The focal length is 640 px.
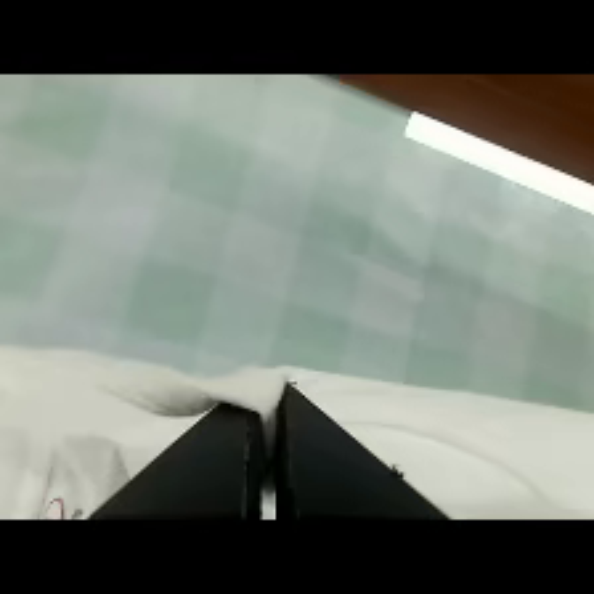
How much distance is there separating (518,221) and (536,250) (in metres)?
0.021

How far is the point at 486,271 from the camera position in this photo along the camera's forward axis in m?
0.377

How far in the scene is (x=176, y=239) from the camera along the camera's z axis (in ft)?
1.080

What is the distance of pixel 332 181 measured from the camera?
0.358 meters

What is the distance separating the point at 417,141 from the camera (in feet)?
1.235

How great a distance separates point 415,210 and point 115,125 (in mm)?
173

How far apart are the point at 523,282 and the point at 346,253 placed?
0.115m

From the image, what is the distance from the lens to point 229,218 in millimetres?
339

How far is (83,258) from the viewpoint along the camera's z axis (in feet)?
1.036

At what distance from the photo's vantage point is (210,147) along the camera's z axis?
0.342 meters

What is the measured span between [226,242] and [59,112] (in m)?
0.107

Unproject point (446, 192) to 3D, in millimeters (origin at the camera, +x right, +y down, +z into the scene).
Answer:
(101, -68, 377)

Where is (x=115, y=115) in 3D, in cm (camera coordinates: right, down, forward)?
(-8.4, -10.0, 33.1)

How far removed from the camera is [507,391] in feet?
1.217

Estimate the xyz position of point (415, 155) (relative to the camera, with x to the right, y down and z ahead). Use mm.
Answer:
(81, -90, 375)

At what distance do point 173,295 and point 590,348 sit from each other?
0.254 meters

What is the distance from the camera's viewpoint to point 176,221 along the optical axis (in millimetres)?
331

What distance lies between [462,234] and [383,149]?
0.225 feet
